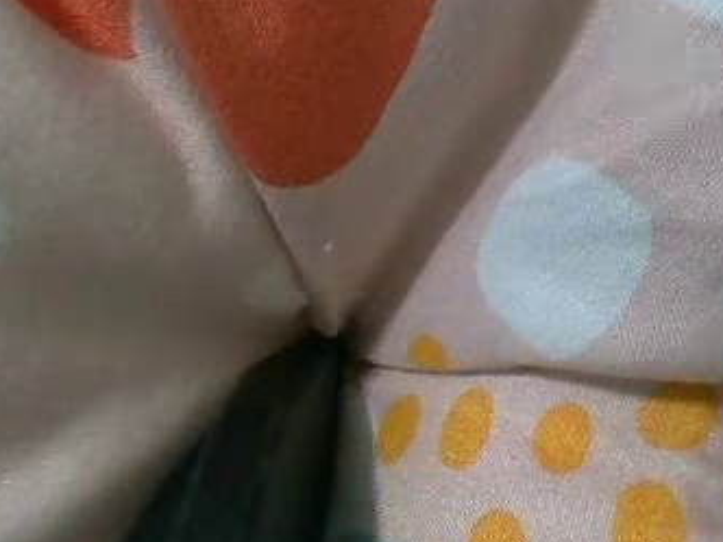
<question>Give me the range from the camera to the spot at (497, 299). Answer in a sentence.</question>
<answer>The estimated depth of the spot at (497, 299) from the camera is 0.085 meters.</answer>
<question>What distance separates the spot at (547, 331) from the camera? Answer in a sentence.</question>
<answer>The z-distance from the camera to the spot at (547, 331) is 0.082 meters.</answer>
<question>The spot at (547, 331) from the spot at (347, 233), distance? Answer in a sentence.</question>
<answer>The straight-line distance between the spot at (547, 331) and the spot at (347, 233) is 0.022 meters.</answer>
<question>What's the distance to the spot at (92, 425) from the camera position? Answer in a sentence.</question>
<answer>The range from the camera to the spot at (92, 425) is 0.083 meters.</answer>
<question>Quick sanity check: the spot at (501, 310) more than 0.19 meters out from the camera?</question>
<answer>No.</answer>
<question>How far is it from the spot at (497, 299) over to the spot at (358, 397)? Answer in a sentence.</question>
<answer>The straight-line distance between the spot at (497, 299) and the spot at (358, 397) is 0.022 meters.</answer>
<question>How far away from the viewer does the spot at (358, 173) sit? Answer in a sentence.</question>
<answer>The image puts the spot at (358, 173) at a depth of 0.082 meters.</answer>
